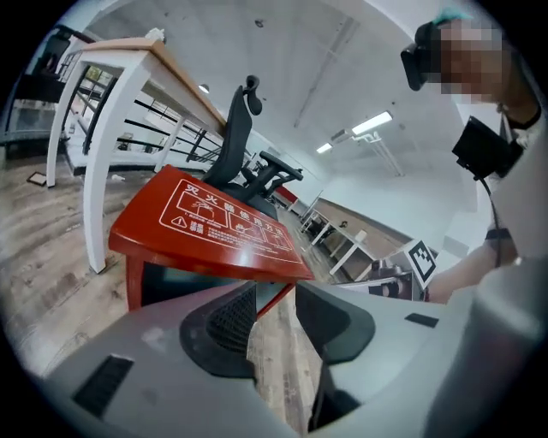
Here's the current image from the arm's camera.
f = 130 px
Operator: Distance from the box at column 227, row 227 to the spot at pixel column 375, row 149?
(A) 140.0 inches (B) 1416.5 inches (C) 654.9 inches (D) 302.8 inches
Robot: A
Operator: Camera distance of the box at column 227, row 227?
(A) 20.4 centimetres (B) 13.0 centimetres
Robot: A
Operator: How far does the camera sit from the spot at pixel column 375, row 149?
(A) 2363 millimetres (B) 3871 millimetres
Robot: A
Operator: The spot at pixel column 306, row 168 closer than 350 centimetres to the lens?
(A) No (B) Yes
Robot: A
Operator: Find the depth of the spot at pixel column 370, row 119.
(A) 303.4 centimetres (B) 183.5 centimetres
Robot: B
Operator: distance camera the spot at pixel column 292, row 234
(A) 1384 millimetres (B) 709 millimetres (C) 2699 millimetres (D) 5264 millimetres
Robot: C
